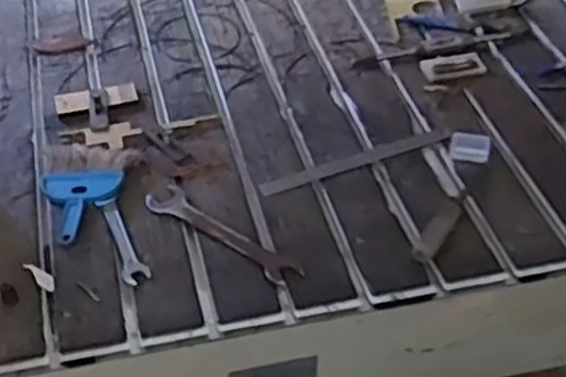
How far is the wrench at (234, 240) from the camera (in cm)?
103.9
